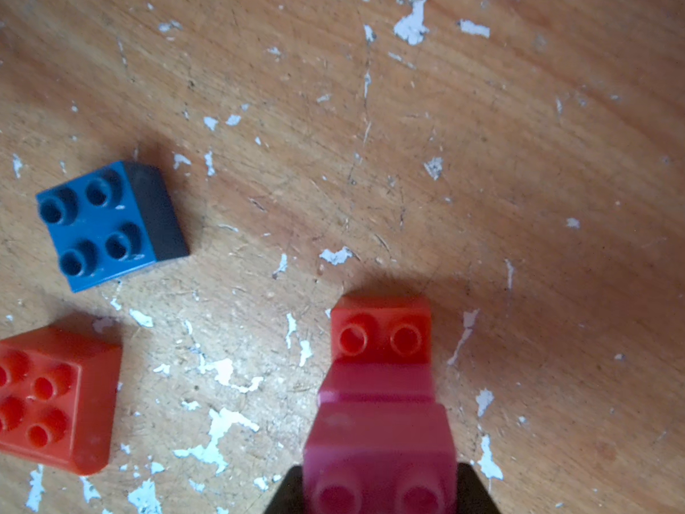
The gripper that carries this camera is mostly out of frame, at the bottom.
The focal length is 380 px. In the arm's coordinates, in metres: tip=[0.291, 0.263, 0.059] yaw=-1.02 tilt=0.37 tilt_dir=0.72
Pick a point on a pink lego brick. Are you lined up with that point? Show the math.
Pink lego brick: pixel (378, 466)
Where the gripper would land: (383, 486)
Offset right in the picture: about 0.001 m
Offset up in the picture: about 0.018 m
Picture right, in the arm's axes = (cos(yaw), sin(yaw)) = (cos(-1.02), sin(-1.02)) = (0.523, -0.852)
Picture up, in the arm's axes = (-sin(yaw), cos(yaw)) = (0.852, 0.523)
Move = offset right * picture right + offset up * picture up = 0.001 * (0.523, -0.852) + 0.018 * (0.852, 0.523) = (0.016, 0.009) m
Goal = tip + move = (0.291, 0.263) + (0.016, 0.009) = (0.307, 0.272) m
Distance to move = sqrt(0.016^2 + 0.009^2) = 0.018 m
Lined up (within 0.02 m)? 0.018 < 0.02, so yes
